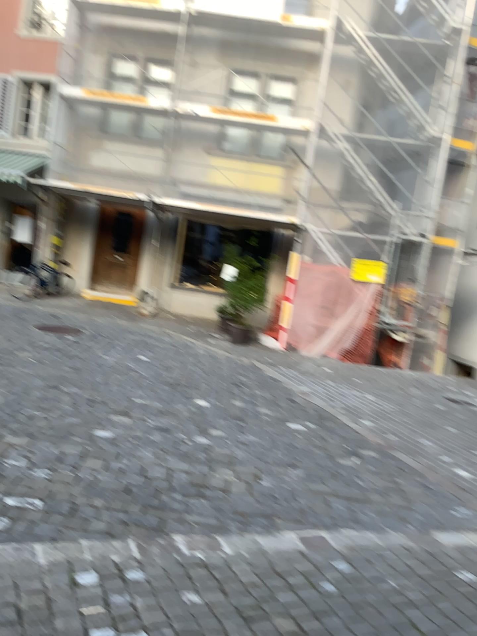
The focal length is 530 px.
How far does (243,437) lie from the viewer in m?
4.67

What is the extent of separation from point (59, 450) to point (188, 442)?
106 cm

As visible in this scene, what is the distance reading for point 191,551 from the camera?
2.67 metres

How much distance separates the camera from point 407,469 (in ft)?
14.9

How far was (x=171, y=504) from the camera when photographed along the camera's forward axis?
124 inches

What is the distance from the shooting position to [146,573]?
2410 millimetres

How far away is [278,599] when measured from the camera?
2.41m

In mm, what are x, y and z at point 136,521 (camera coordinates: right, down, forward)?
(-552, 1151, 2879)

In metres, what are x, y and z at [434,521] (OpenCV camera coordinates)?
(1.33, 1.42, 3.56)

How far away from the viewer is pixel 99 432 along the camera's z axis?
4.12m

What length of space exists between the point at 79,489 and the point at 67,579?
0.89m

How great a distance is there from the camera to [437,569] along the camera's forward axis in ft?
9.56

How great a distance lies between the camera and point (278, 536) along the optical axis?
9.82 feet

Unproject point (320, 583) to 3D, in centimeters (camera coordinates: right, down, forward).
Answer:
(41, 134, 259)

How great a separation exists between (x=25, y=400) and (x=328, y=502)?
269 centimetres
